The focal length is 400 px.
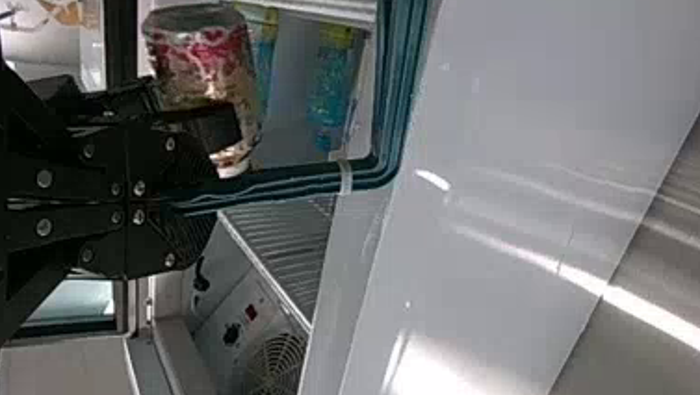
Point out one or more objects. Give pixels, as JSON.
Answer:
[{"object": "teal handle", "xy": [396, 84]}]

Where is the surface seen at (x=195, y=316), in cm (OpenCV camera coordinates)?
(-22.9, 17.7, 59.2)

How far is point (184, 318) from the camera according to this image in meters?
0.593

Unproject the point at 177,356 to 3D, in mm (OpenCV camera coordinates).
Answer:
(-236, 219, 542)

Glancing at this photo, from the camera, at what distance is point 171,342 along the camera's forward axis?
56.1cm

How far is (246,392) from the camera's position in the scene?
525mm

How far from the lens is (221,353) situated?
56.2 centimetres

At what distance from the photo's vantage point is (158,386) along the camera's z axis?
52.1 centimetres

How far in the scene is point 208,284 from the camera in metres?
0.585

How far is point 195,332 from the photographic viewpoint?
1.936 feet

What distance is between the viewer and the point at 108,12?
454mm
